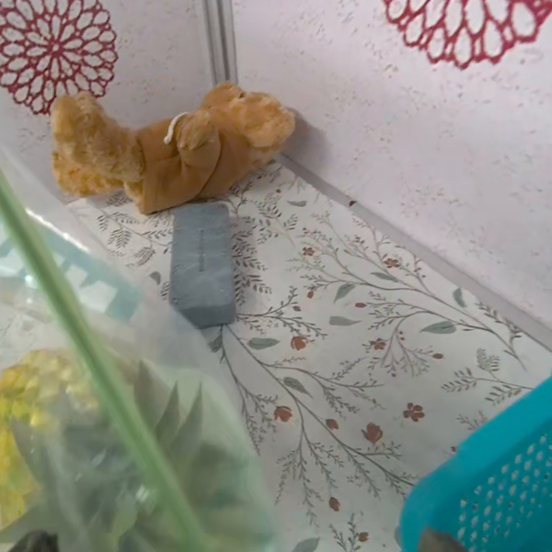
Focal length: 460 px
How wide does the grey block measure? Answer: Around 0.069 meters
What distance separates the grey block located at (201, 265) from the plush toy located at (169, 146)? Answer: Around 0.153 meters
The grey block is how far from the camera? Answer: Around 0.487 meters
